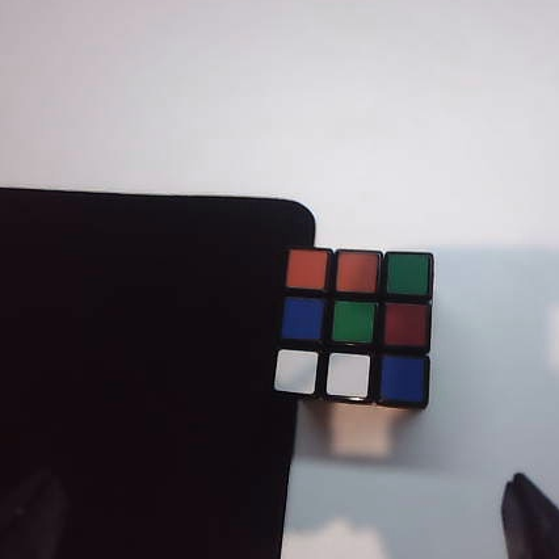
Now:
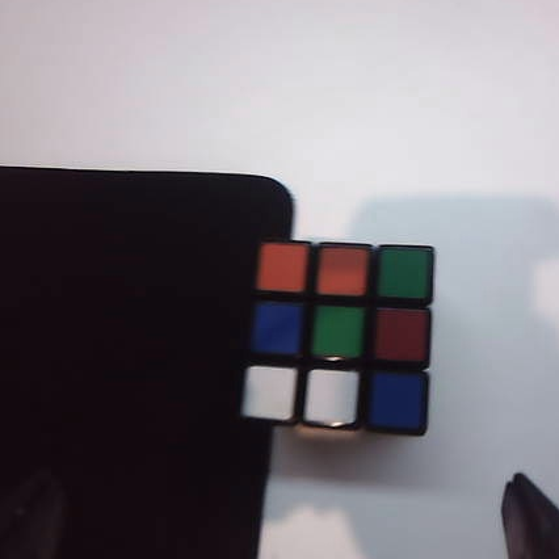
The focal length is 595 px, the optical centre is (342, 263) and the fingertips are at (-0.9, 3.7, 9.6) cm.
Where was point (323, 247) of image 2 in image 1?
[340, 253]
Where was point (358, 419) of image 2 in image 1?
[370, 394]
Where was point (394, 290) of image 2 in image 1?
[399, 288]
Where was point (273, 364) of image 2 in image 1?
[300, 348]
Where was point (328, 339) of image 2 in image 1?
[345, 328]
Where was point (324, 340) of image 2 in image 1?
[342, 329]
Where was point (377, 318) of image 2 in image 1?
[385, 311]
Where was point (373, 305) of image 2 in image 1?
[382, 300]
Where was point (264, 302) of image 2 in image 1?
[291, 298]
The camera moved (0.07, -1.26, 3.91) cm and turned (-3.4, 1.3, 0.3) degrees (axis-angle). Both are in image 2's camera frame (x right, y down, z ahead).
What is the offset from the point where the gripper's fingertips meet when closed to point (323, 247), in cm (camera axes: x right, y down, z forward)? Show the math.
In image 1: (340, 253)
Lens distortion: small
Corrected for the turn = (340, 253) rotated by (3.4, -1.3, -0.3) degrees = (326, 218)
Disparity in y = 218 - 247 = -29 px
Pixels from centre = 218 - 263 = -45 px
Depth = (focal length × move down - pixels from centre × move ahead) / disparity = (595 × (-1.26) - (-45) × 3.91) / (-29) = (-749.7 - (-175.95)) / (-29) = -573.75 / (-29) = 19.8 cm
Right of the camera = (x - centre x) × depth / focal length = (323 - 342) × 19.8 / 595 = -0.6 cm
Down from the camera = (y - centre y) × depth / focal length = (247 - 263) × 19.8 / 595 = -0.5 cm
Offset = (right, down, depth) - fingertips = (-0.6, -0.5, 19.8) - (-0.9, 3.7, 9.6) = (0.3, -4.2, 10.2) cm
Would closing now pinch that exact spot? no
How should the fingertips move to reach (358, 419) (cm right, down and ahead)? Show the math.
In image 1: (370, 394)
Lens distortion: small
Corrected for the turn = (370, 394) rotated by (3.4, -1.3, -0.3) degrees = (357, 357)
Disparity in y = 357 - 419 = -62 px
Pixels from centre = 357 - 263 = 94 px
Depth = (focal length × move down - pixels from centre × move ahead) / disparity = (595 × (-1.26) - 94 × 3.91) / (-62) = (-749.7 - 367.54) / (-62) = -1117.24 / (-62) = 18.0 cm
Right of the camera = (x - centre x) × depth / focal length = (358 - 342) × 18.0 / 595 = 0.5 cm
Down from the camera = (y - centre y) × depth / focal length = (419 - 263) × 18.0 / 595 = 4.7 cm
Offset = (right, down, depth) - fingertips = (0.5, 4.7, 18.0) - (-0.9, 3.7, 9.6) = (1.4, 1.0, 8.4) cm
Would closing now pinch that exact spot? no
